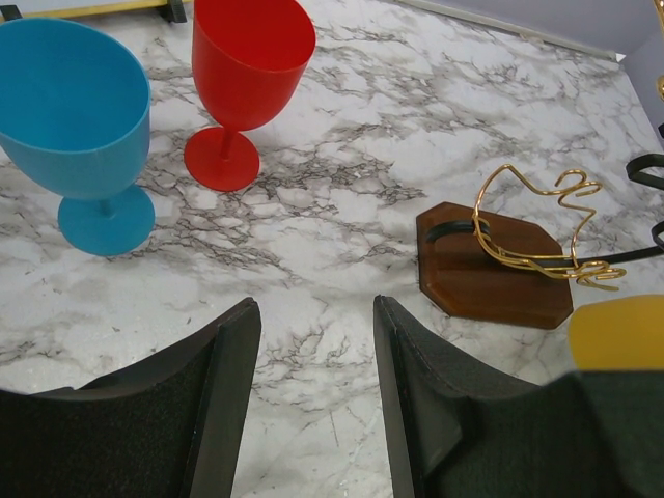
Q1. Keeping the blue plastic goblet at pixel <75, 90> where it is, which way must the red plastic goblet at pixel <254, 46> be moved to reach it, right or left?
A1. Left.

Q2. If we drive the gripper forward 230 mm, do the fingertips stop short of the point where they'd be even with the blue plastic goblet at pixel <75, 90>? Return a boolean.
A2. False

